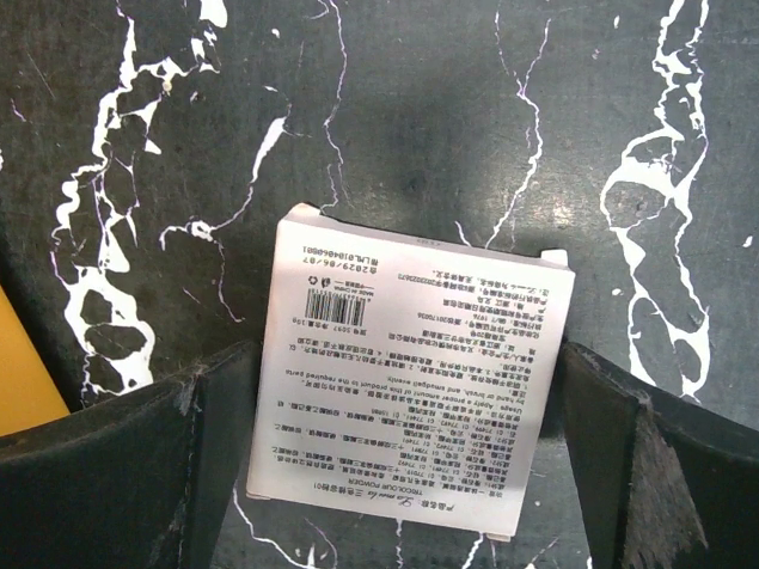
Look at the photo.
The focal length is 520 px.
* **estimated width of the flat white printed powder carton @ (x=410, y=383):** 7.6cm
